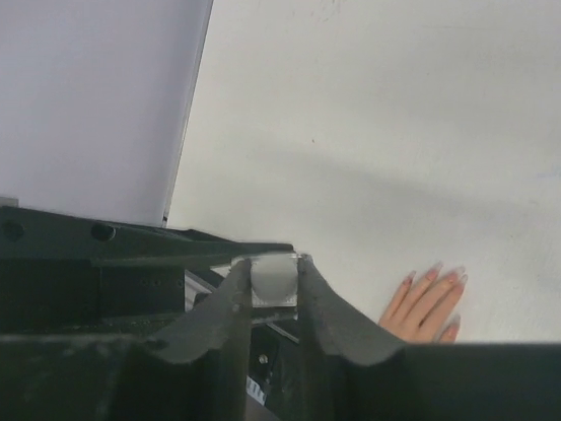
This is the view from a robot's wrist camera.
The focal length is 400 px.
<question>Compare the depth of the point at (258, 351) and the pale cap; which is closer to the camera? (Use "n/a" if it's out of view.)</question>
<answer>The pale cap.</answer>
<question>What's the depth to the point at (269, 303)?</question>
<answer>134 mm.</answer>
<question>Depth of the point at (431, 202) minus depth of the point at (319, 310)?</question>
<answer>401 mm.</answer>
